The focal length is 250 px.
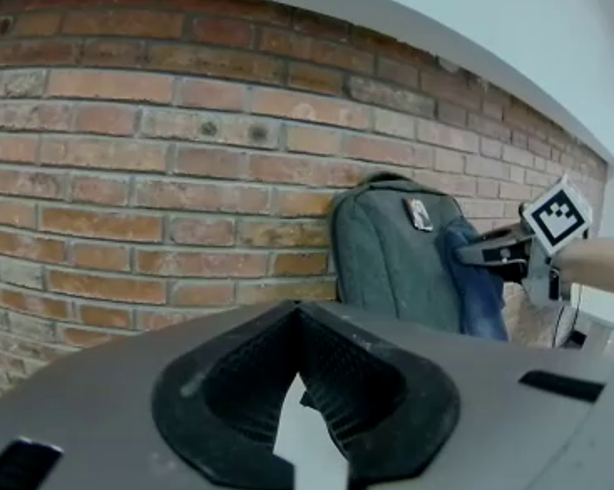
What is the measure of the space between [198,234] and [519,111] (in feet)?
3.262

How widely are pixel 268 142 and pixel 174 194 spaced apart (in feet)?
0.600

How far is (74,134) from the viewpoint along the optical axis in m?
0.288

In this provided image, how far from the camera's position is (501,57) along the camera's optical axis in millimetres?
356

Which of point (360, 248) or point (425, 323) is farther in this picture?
point (360, 248)

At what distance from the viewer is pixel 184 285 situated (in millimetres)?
430

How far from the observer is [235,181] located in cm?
40.4

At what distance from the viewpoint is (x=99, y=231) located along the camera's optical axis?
0.352 metres

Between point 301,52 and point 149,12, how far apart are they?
28.5 centimetres

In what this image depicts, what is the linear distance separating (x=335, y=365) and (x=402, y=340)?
2.7 centimetres

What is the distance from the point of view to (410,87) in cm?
45.8

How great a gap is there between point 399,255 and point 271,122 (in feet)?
0.979

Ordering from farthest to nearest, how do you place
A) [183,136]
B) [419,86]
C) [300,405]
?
1. [419,86]
2. [300,405]
3. [183,136]

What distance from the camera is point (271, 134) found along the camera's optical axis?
1.306 feet

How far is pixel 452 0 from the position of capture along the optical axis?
0.279m

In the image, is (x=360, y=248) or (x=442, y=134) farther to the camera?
(x=442, y=134)

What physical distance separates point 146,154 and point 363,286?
0.389 meters

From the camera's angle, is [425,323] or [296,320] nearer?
[296,320]

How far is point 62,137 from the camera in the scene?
282 mm

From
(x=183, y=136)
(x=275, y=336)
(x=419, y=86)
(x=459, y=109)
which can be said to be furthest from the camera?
(x=459, y=109)

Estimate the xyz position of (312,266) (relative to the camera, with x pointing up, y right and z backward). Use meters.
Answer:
(-0.043, 0.010, -0.503)

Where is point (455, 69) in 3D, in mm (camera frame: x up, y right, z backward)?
(418, 390, -484)

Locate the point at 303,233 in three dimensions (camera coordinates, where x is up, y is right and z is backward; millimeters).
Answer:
(21, -6, -475)
